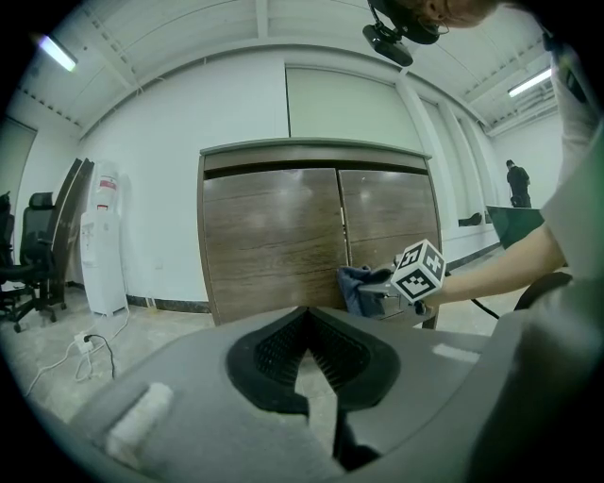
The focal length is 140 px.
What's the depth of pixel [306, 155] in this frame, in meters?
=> 0.35 m
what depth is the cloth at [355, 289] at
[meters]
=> 0.33 m
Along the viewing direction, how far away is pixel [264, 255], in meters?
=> 0.34 m
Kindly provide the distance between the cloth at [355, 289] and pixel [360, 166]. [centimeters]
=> 34 cm
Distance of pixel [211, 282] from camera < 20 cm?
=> no
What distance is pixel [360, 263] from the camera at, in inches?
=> 14 in
